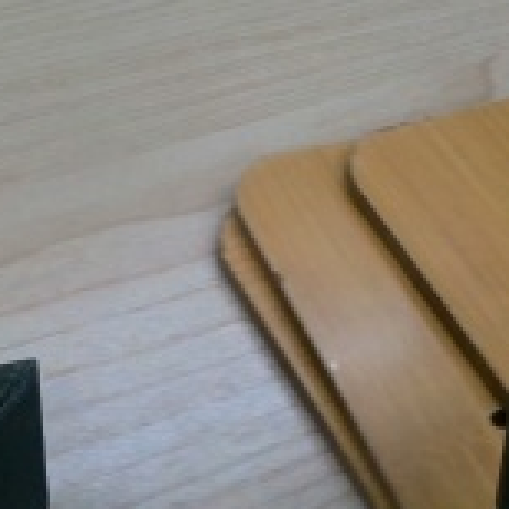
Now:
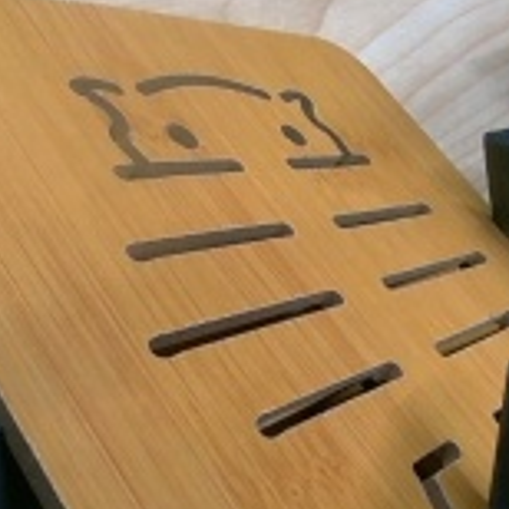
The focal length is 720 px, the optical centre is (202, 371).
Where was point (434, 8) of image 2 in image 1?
out of view
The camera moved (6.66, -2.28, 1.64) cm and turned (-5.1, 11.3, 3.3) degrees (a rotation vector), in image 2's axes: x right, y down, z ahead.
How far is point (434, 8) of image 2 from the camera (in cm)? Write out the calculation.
Same point in image 1: out of view, so can't triangulate
Depth ≈ 22.1 cm
